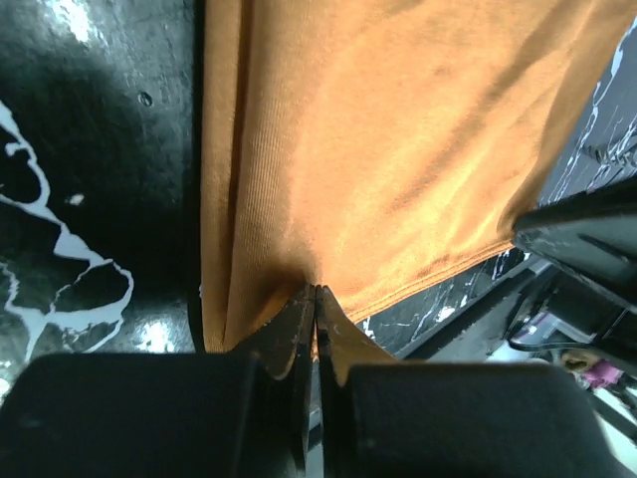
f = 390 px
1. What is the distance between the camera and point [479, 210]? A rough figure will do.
22 centimetres.
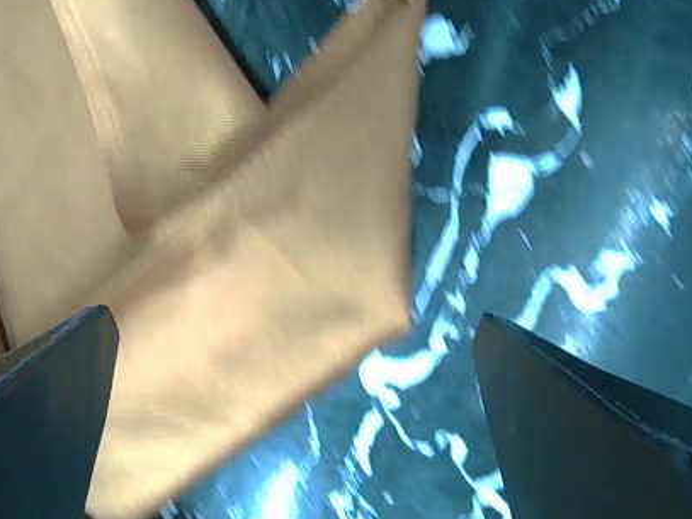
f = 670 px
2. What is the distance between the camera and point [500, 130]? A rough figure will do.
20 centimetres.
